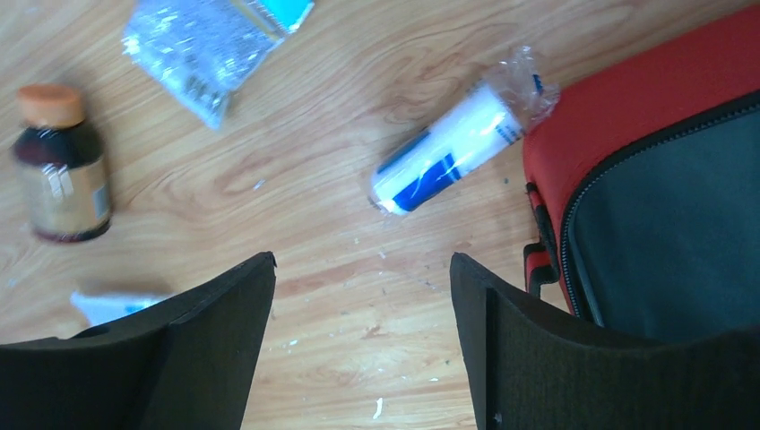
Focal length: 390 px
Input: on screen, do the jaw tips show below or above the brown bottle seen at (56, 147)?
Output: below
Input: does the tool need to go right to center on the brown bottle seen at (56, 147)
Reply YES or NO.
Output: NO
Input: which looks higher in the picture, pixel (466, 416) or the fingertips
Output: the fingertips
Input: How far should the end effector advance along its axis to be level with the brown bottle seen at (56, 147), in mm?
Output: roughly 96 mm
